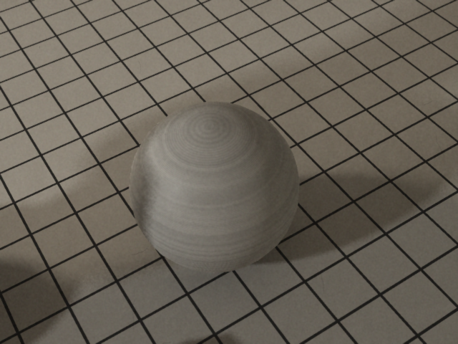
Query: The ball at (214, 187) to point (293, 128), how far, in meters? Number only.
Result: 0.110
Query: So is the ball at (214, 187) further from the camera than 0.52 m, would you say? Yes or no?
Result: no
Query: Give the depth of point (293, 128) relative to the camera. Answer in meters. Number only.
Result: 0.326
Query: Point (242, 144) and point (328, 276): which is further from the camera?
Result: point (328, 276)
Query: what's the real distance point (242, 144) to point (328, 276)
Answer in meters. Number only.
Result: 0.073
Query: Say how far point (242, 125) is from point (143, 227). Answer in meters. Number only.
Result: 0.053
Query: Using depth, how far is point (193, 187) from point (176, 87), in meters? Number only.
Result: 0.134
Query: Determine whether point (193, 187) is positioned at a distance of less than 0.5 m from the camera. Yes or no?
Result: yes
